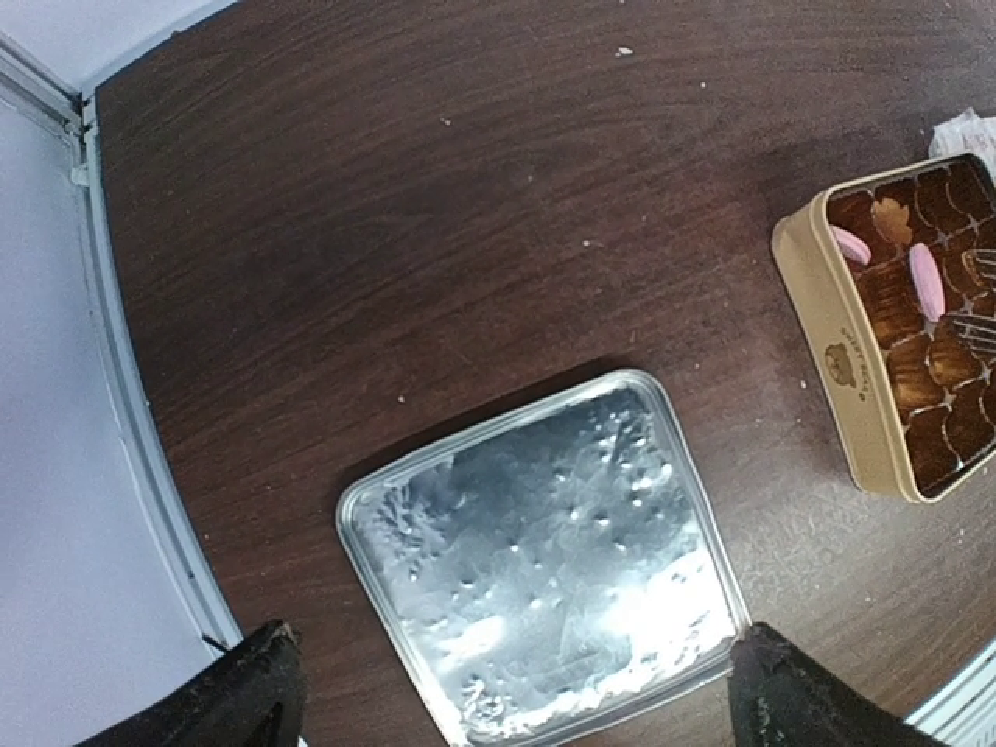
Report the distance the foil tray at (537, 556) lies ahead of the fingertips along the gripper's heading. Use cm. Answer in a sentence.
The gripper's remaining advance to be level with the foil tray at (537, 556) is 14.5 centimetres.
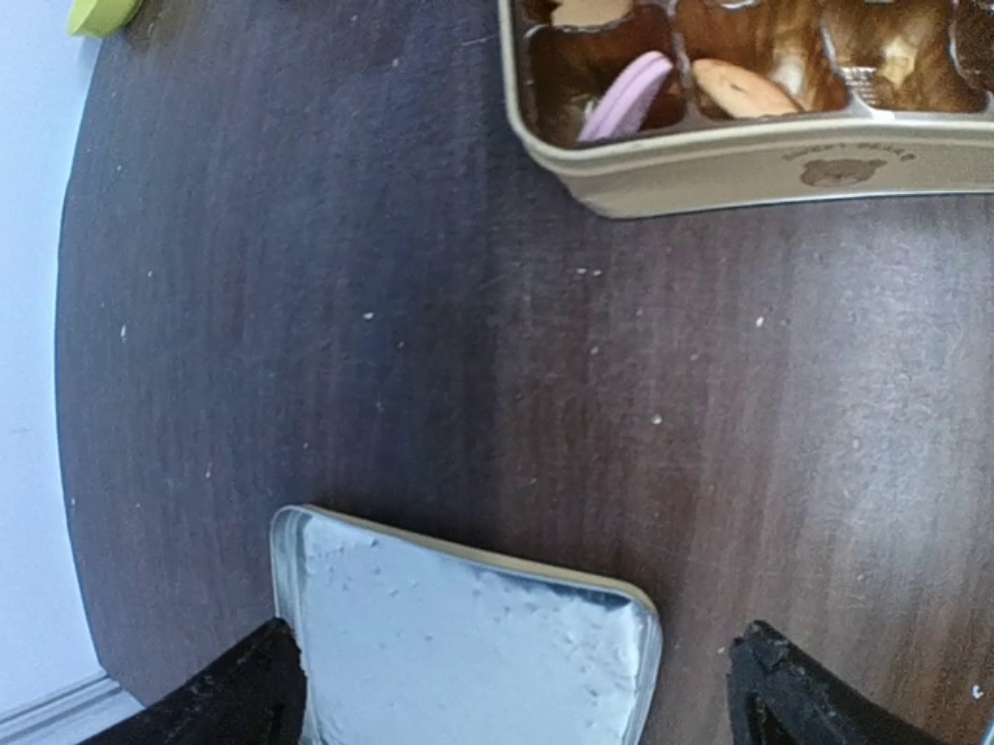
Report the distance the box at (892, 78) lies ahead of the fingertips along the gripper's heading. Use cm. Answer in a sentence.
The gripper's remaining advance to be level with the box at (892, 78) is 8.4 centimetres.
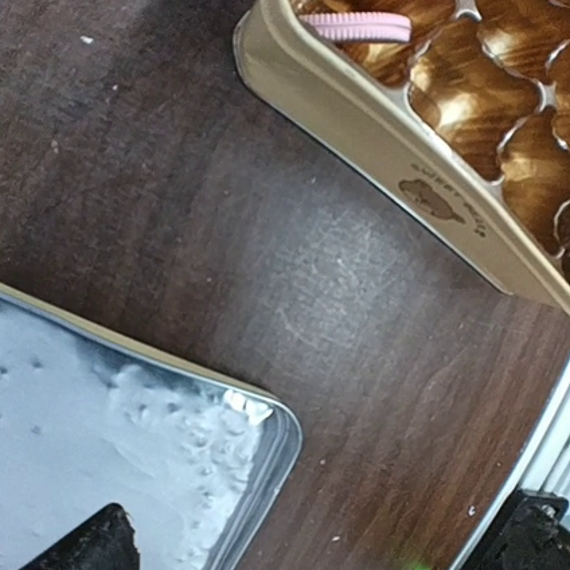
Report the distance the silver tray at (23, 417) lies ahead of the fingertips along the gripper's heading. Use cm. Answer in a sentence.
The gripper's remaining advance to be level with the silver tray at (23, 417) is 4.9 centimetres.
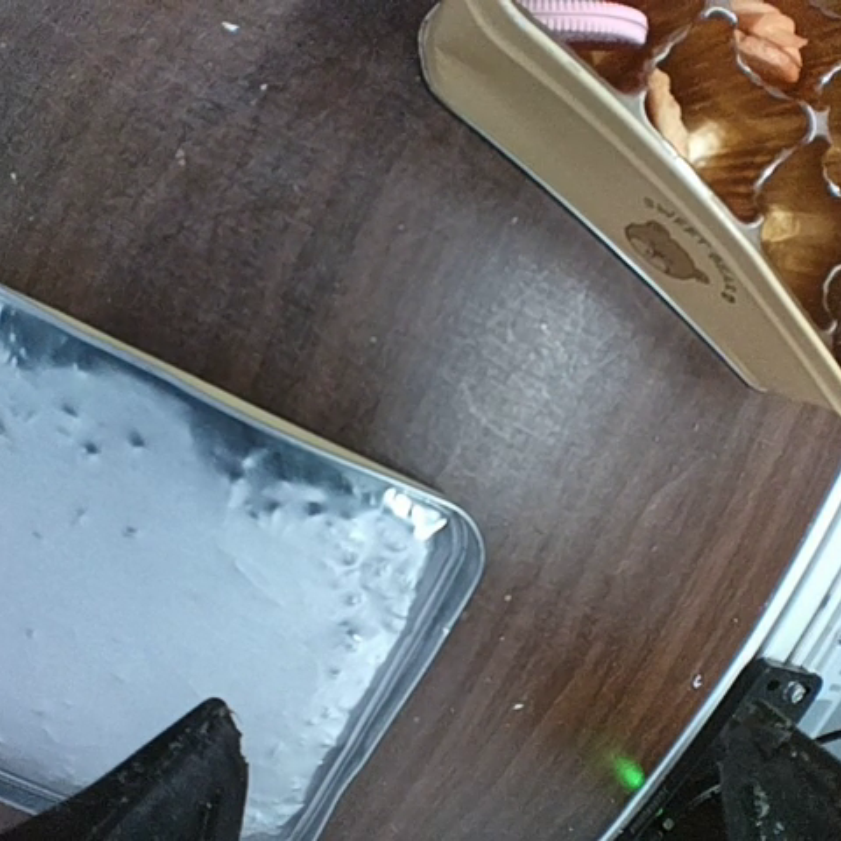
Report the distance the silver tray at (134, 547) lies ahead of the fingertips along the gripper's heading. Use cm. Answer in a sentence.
The gripper's remaining advance to be level with the silver tray at (134, 547) is 6.0 centimetres.
